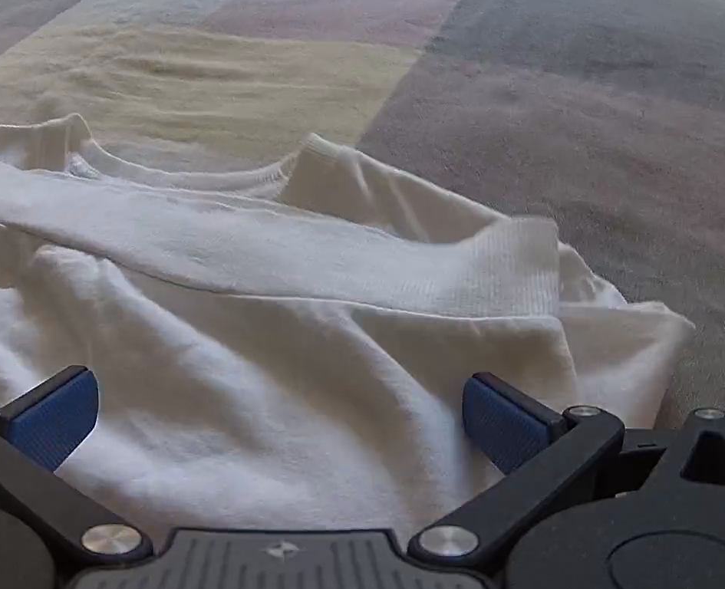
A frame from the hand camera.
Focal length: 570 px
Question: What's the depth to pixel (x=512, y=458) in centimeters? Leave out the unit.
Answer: 11.6

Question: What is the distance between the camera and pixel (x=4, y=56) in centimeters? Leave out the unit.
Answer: 37.9

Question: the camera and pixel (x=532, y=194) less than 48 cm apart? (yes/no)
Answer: yes

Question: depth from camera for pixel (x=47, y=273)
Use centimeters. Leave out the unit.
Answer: 20.9

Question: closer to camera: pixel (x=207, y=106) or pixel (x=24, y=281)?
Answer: pixel (x=24, y=281)

